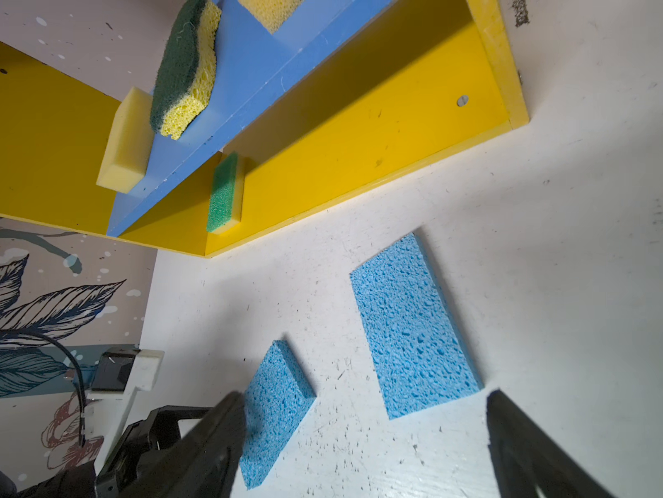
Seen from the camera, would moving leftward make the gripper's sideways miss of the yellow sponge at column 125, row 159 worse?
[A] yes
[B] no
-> B
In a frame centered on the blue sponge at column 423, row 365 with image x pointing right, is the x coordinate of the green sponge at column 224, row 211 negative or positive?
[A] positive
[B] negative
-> B
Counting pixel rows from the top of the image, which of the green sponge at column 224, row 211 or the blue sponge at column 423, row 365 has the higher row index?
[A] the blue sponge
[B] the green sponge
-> A
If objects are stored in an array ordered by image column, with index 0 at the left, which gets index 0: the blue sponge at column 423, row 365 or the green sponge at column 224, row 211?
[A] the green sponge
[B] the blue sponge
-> A
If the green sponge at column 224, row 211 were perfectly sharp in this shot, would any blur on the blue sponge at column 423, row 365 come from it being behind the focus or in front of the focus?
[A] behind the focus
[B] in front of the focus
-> B
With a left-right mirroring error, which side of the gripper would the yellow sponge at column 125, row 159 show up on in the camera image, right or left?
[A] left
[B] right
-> B
